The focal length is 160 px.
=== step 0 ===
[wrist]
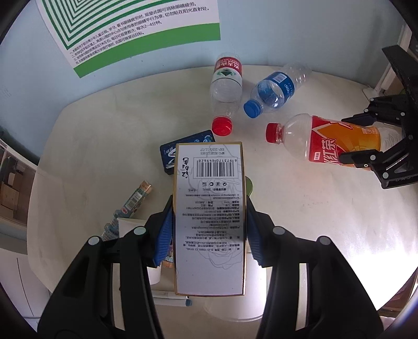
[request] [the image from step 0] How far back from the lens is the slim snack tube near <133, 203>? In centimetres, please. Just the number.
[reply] 21.8
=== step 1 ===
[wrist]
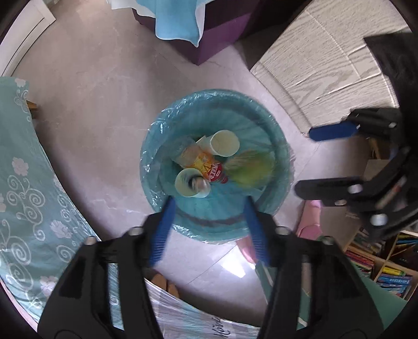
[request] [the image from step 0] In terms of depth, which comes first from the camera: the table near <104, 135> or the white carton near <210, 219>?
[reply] white carton
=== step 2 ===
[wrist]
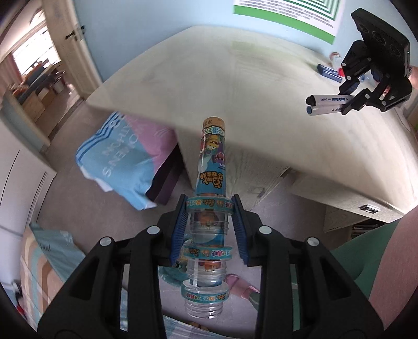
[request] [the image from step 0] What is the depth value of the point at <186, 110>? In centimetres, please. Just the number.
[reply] 31.7
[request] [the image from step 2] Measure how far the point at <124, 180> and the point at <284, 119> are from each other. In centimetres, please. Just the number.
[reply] 55.1
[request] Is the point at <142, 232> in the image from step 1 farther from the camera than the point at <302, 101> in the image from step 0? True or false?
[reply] False.
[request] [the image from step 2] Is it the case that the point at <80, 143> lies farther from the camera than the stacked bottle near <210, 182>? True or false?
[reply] True.
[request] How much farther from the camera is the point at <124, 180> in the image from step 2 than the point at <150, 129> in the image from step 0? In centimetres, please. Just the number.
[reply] 23.5
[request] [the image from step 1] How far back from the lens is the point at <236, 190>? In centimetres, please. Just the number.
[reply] 39.4
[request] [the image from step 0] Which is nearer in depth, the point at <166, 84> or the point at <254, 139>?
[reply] point at <254, 139>
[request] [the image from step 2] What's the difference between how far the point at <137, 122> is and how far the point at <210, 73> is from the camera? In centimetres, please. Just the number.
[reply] 37.0
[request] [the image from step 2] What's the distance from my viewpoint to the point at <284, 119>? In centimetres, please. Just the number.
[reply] 25.5
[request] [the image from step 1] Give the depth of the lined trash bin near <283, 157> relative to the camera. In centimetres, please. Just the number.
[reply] 26.3
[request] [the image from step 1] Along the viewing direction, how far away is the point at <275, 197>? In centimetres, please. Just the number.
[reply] 26.8
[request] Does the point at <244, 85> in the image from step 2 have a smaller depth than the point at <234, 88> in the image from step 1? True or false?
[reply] True.
